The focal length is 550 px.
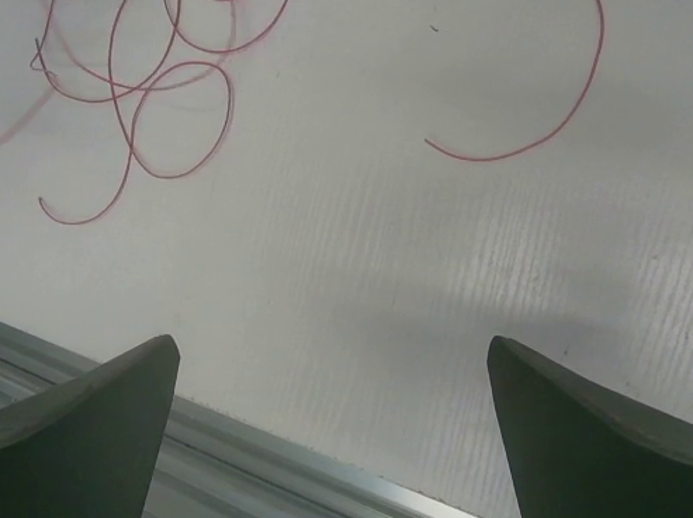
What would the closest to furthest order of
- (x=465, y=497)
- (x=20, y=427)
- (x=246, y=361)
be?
(x=20, y=427)
(x=465, y=497)
(x=246, y=361)

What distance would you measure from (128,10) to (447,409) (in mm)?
308

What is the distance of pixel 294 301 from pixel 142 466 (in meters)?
0.177

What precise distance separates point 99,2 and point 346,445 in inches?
12.57

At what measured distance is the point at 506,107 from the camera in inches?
10.12

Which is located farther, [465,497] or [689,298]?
[465,497]

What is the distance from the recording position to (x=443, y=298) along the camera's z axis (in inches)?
10.43

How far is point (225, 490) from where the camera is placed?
0.310 meters

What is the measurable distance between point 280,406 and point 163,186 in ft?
0.494

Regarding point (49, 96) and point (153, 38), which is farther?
point (49, 96)

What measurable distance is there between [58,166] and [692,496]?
1.303ft

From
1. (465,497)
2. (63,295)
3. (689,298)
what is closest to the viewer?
(689,298)

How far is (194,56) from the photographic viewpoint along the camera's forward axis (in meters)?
0.327

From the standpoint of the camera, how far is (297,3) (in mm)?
302

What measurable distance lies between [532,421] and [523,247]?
5.75 inches

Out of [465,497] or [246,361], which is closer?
[465,497]

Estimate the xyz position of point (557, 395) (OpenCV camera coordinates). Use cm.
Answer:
(4.0, 2.6, 10.3)

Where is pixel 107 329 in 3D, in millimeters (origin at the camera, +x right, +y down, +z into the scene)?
(-155, 46, 348)

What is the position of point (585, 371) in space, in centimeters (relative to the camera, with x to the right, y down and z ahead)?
(10.5, 4.9, 23.9)

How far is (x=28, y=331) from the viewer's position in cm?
37.7

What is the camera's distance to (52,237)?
0.370m

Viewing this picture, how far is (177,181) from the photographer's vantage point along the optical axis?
0.329 meters

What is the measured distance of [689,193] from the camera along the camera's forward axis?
8.94 inches
